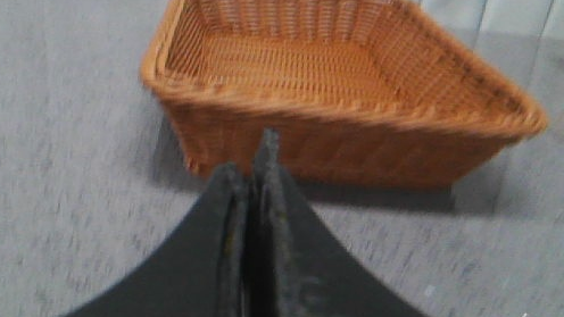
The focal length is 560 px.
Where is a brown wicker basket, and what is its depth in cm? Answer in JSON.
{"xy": [232, 116], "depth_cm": 29.9}
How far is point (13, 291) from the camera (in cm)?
24.0
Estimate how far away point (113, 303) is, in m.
0.064
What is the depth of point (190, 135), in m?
0.321
